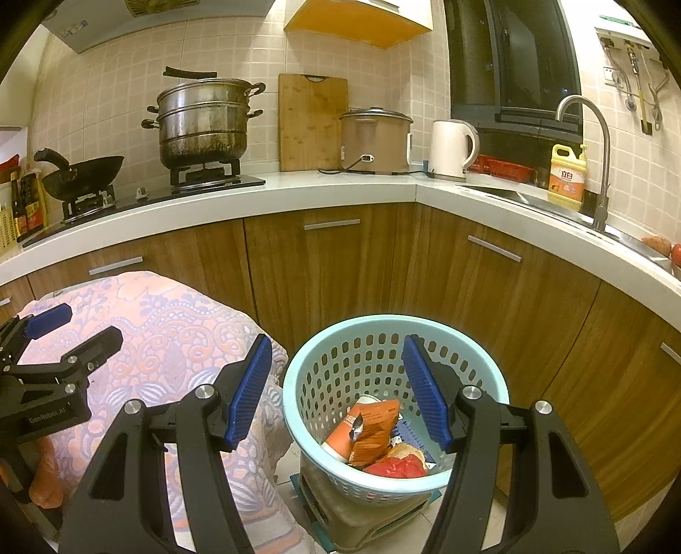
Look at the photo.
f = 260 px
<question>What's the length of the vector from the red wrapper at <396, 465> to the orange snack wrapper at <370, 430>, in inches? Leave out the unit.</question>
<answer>2.6</answer>
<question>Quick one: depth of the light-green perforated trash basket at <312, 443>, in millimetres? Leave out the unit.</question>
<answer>208</answer>
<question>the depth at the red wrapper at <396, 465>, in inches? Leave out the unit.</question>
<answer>10.5</answer>
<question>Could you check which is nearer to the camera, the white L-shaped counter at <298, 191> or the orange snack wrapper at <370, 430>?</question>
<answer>orange snack wrapper</answer>
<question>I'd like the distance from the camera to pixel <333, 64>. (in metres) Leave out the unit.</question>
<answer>0.902</answer>
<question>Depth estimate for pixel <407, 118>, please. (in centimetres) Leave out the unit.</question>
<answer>78.4</answer>
